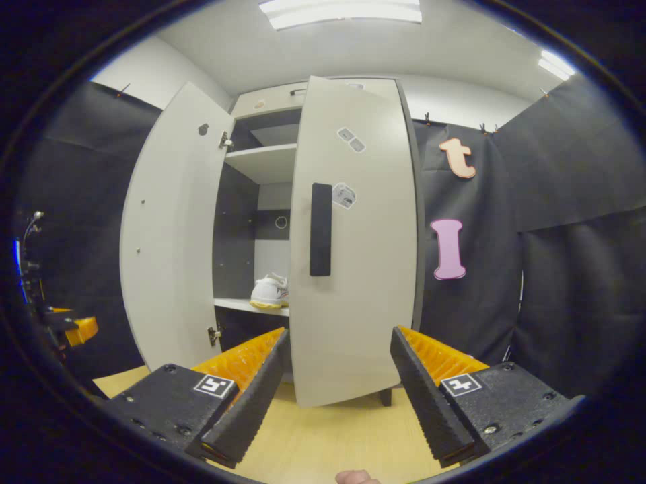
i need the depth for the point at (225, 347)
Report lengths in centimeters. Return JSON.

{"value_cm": 50.7}

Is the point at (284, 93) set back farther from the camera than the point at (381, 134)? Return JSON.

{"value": true}

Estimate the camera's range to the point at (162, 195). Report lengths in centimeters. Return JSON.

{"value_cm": 33.9}

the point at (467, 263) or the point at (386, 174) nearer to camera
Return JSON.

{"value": "point at (386, 174)"}

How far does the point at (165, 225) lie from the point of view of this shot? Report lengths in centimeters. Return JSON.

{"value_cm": 35.6}

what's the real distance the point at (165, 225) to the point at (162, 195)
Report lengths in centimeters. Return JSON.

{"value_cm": 7.2}

